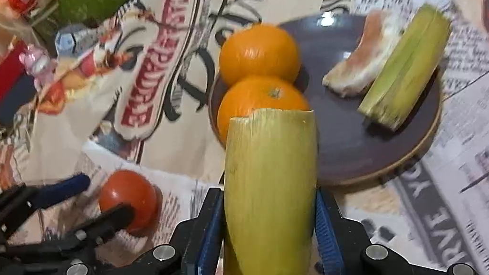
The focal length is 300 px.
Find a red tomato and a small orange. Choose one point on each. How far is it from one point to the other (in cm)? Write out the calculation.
Red tomato: pixel (126, 187), depth: about 20.3 cm
Small orange: pixel (263, 48), depth: about 22.1 cm
Offset across the image: about 14.9 cm
Depth offset = 22.1 - 20.3 = 1.8 cm
Distance = sqrt(offset across the image^2 + depth offset^2) = sqrt(14.9^2 + 1.8^2) = 15.0 cm
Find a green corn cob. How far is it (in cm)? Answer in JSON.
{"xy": [411, 65], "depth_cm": 18.4}
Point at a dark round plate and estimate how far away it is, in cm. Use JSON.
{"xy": [358, 151], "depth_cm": 19.6}
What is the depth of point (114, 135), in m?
0.281
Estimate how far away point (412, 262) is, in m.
0.148
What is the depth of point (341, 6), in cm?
31.3
